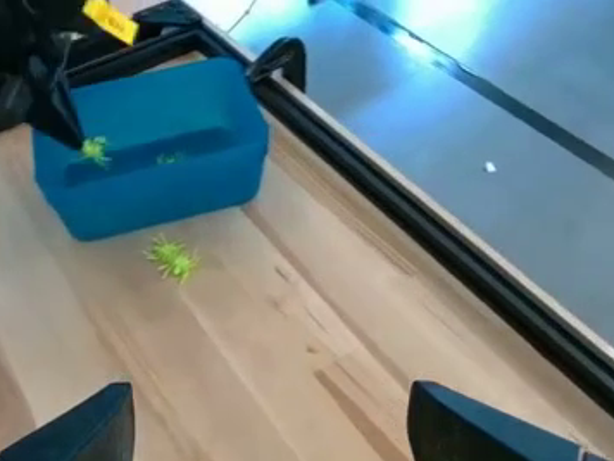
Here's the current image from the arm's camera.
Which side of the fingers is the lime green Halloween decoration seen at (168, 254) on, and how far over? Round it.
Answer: Left 2 inches
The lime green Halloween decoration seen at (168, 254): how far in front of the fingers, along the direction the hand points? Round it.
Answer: 14 inches
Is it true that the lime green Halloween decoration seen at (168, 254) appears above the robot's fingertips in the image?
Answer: Yes
